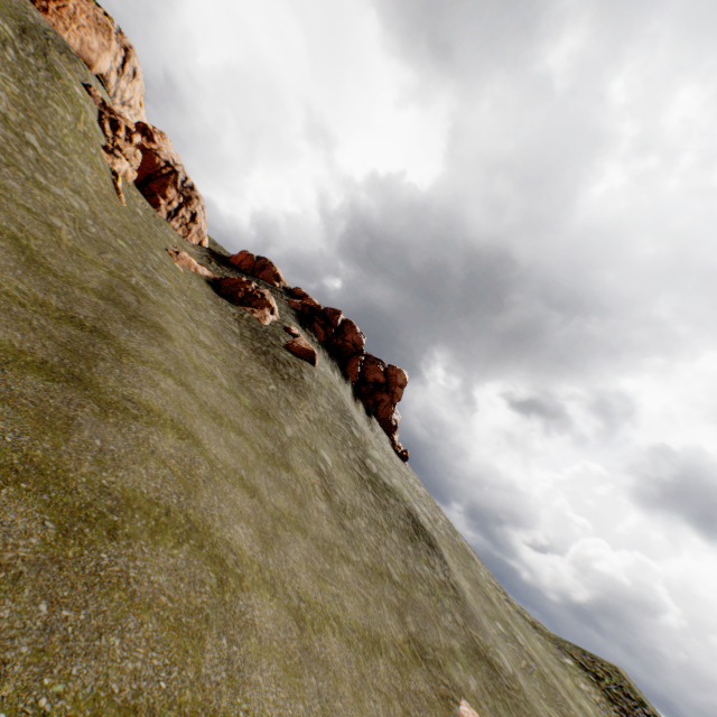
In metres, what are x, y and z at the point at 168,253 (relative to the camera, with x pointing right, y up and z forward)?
(-14.57, 8.04, 27.50)

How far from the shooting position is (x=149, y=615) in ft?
17.6

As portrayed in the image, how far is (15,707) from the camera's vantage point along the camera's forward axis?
3.66 m

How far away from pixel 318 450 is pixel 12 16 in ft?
106

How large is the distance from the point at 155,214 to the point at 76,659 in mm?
36672

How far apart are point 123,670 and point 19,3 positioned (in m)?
40.3

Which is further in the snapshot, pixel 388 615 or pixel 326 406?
pixel 326 406

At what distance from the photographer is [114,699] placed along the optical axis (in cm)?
432

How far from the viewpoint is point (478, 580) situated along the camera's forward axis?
102ft

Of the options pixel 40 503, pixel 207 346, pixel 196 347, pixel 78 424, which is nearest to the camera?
pixel 40 503

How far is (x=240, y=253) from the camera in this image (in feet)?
154

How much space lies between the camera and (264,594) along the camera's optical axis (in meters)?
8.23

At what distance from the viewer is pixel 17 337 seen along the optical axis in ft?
25.7

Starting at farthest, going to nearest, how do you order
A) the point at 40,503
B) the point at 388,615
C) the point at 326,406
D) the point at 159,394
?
the point at 326,406
the point at 388,615
the point at 159,394
the point at 40,503

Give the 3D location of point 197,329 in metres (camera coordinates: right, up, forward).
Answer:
(-8.53, 1.52, 19.02)

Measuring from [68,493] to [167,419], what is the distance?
3.74 m

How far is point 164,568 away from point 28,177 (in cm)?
1767

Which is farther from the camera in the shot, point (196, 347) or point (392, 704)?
point (196, 347)

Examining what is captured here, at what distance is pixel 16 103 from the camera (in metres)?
17.9

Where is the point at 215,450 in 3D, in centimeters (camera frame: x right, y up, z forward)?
(-430, -279, 1080)

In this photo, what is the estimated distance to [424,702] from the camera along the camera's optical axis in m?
12.0

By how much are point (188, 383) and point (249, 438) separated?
319 cm

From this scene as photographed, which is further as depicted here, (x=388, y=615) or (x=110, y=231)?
(x=110, y=231)
